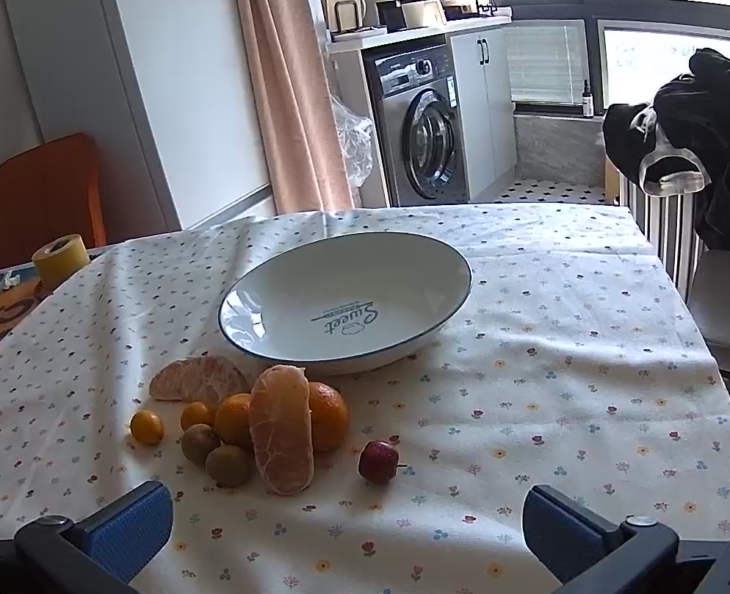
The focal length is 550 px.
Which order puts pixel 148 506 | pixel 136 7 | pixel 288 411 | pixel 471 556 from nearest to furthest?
1. pixel 148 506
2. pixel 471 556
3. pixel 288 411
4. pixel 136 7

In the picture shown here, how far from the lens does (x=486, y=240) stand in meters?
0.567

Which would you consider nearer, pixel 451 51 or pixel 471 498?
pixel 471 498

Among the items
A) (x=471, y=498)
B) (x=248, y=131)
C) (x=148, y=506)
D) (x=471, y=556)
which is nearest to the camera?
(x=148, y=506)

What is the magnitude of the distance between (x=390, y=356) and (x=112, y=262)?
0.491m

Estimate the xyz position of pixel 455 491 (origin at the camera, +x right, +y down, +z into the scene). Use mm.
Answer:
(52, 108, 290)

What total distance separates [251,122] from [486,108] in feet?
4.931

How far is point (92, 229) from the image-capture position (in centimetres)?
116.2

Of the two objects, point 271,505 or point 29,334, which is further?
point 29,334

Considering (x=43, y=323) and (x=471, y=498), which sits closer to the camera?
(x=471, y=498)

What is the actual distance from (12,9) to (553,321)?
159.3 cm

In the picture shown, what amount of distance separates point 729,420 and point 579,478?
0.116 metres

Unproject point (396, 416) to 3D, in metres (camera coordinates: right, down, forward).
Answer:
(0.021, 0.078, 0.353)

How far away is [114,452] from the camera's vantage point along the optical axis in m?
0.354

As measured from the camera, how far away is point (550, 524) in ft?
0.359

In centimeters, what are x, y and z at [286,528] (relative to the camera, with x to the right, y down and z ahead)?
(-4.3, 12.7, 28.1)

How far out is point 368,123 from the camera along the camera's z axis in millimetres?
1689

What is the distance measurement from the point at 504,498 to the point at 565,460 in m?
0.046

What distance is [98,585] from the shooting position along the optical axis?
0.205ft

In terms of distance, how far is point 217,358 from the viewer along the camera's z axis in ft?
1.339

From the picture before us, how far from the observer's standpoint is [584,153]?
268.8 cm

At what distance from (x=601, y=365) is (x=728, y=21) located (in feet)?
8.627

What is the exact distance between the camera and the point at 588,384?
0.346 meters
